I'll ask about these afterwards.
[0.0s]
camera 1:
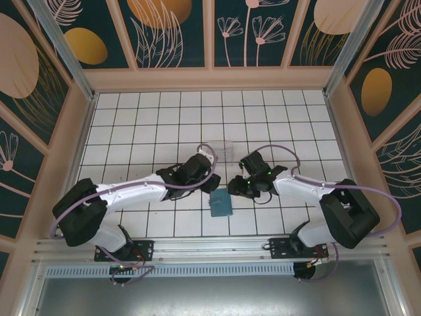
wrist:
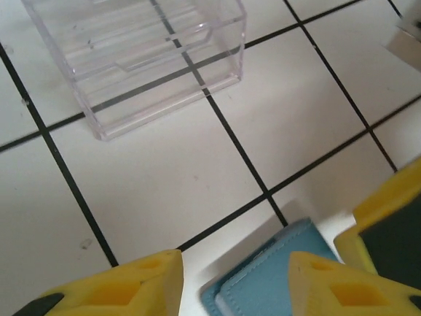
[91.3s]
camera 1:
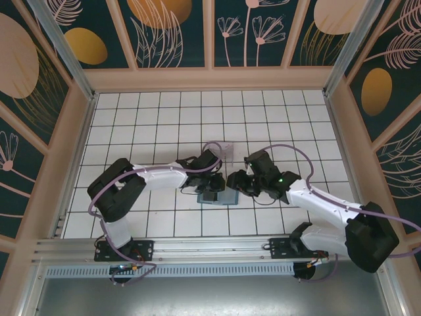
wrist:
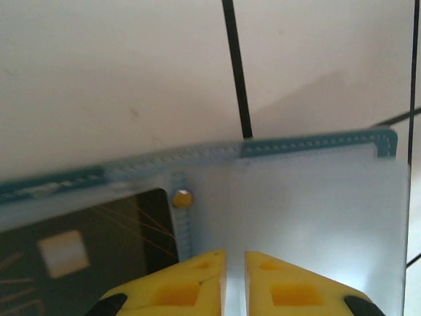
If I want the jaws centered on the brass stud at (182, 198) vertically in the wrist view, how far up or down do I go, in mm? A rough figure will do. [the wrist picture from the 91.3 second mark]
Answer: Up 21 mm
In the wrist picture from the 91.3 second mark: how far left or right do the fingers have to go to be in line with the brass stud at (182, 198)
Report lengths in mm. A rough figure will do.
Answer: Left 17 mm
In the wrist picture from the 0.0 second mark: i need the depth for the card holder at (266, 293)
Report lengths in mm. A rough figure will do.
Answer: Approximately 158 mm
